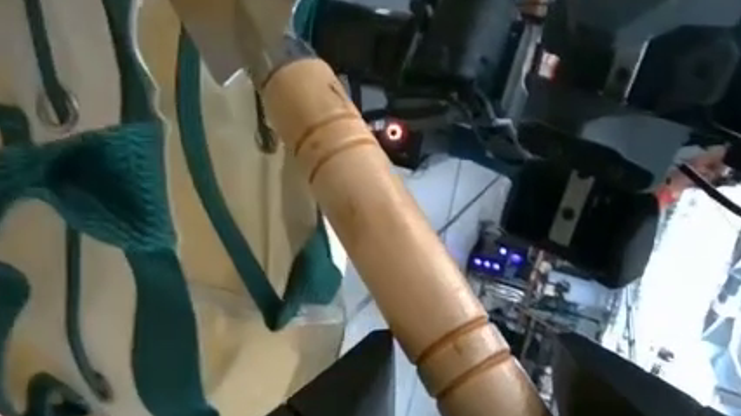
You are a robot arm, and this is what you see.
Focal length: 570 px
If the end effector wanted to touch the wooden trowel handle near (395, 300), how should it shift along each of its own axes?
left by 1.7 cm, up by 1.3 cm, back by 0.3 cm

